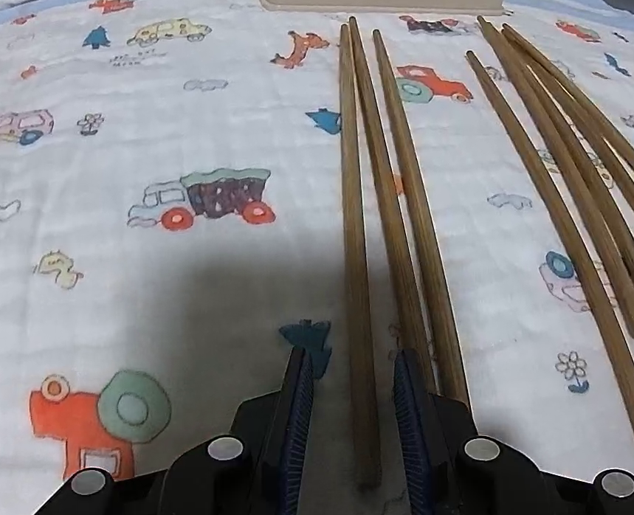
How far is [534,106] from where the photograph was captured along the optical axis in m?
0.216

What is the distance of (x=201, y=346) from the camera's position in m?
0.130

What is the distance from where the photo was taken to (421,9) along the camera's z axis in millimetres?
278

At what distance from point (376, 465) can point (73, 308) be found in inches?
4.10

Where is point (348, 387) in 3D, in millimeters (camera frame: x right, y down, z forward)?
(9, 37, 127)

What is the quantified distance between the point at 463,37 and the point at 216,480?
28.5 centimetres

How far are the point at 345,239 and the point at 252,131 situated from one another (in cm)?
6.7

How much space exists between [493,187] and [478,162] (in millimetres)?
15

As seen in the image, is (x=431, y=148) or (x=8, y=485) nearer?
(x=8, y=485)

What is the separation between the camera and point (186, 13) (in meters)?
0.251

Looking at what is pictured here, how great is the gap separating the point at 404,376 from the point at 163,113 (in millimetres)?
155

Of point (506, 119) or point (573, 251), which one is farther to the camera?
point (506, 119)

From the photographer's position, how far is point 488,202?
0.574 feet

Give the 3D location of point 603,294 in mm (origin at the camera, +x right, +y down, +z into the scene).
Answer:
(110, 15, 150)

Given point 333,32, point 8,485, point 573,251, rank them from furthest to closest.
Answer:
point 333,32 → point 573,251 → point 8,485

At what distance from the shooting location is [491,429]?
4.77 inches

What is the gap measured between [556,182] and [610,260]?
0.047m

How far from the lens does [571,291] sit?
152 millimetres

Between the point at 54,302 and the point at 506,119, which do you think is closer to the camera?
the point at 54,302

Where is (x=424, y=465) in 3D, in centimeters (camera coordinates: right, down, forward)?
(1.9, 3.8, 7.5)

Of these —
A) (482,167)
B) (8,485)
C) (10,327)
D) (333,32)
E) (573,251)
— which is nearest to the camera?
(8,485)

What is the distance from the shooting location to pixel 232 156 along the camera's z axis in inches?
6.96

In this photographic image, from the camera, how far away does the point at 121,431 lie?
11.2 centimetres
